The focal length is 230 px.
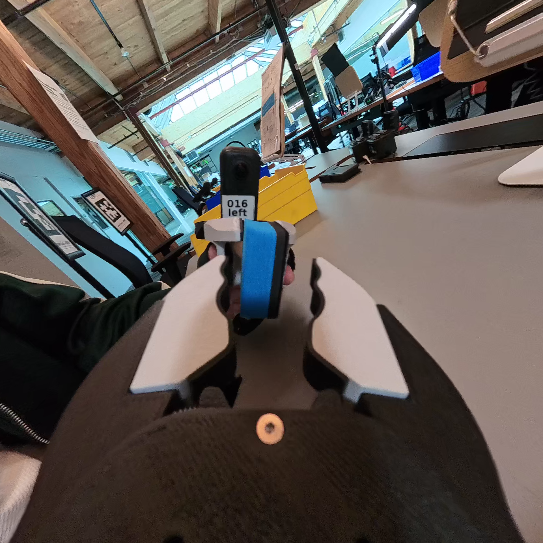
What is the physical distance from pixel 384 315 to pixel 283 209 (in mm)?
433

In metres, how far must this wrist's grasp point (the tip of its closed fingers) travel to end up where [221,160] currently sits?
0.162

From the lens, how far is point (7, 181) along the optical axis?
69.0 cm

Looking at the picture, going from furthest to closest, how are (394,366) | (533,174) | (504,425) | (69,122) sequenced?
(69,122), (533,174), (504,425), (394,366)

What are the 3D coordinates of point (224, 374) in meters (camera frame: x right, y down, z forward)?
(-0.015, 0.033, 0.073)

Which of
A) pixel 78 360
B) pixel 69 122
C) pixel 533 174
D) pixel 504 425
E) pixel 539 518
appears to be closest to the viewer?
pixel 539 518

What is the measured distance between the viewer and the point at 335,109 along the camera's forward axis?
3749 mm

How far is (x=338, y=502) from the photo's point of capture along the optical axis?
0.041 meters

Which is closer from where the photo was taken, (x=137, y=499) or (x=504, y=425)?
(x=137, y=499)

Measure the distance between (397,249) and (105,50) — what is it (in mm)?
5823

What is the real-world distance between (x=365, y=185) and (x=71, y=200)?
5746 millimetres

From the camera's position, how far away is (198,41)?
478.3 centimetres

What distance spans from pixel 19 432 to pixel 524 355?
1.395ft

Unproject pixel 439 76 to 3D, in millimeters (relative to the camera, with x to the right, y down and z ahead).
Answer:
(1060, -1229, 1436)

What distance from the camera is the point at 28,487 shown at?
0.198m

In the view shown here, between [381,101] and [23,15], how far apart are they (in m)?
3.544

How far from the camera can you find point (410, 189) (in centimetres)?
38.1

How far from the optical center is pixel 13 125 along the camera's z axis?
3818 millimetres

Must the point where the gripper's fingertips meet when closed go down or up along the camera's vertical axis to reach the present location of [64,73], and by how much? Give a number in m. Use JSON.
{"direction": "up", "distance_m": 3.186}

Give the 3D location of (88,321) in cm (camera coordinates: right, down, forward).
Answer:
(-26.4, 7.2, 32.9)

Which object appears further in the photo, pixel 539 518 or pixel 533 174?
pixel 533 174

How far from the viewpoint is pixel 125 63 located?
4.306m

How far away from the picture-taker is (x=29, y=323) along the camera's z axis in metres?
0.289

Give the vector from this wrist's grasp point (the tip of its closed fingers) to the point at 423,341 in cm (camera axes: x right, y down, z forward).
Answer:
(11.5, 6.0, 2.6)

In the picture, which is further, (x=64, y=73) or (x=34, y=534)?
(x=64, y=73)

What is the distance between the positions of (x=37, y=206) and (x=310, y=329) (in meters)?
1.068

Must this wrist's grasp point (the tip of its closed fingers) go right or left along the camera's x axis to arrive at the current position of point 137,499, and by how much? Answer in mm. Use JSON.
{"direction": "left", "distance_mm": 24}
